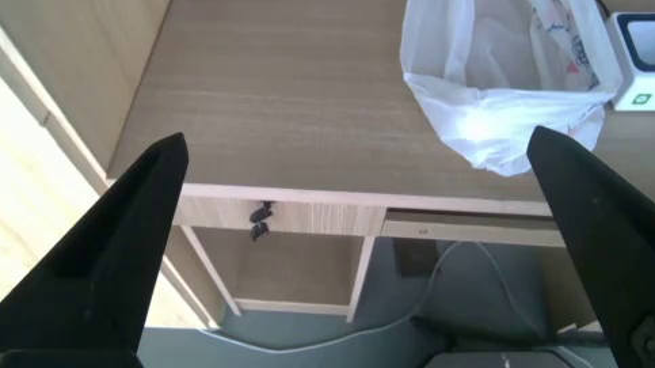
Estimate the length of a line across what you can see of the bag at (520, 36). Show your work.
Actual span ≈ 21.5 cm
Opposite edges: (404, 74), (598, 12)
Span in pixels = √((598 − 404)² + (74 − 12)²) = 204 px
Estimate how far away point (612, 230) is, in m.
0.094
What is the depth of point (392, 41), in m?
0.613
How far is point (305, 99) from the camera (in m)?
0.552
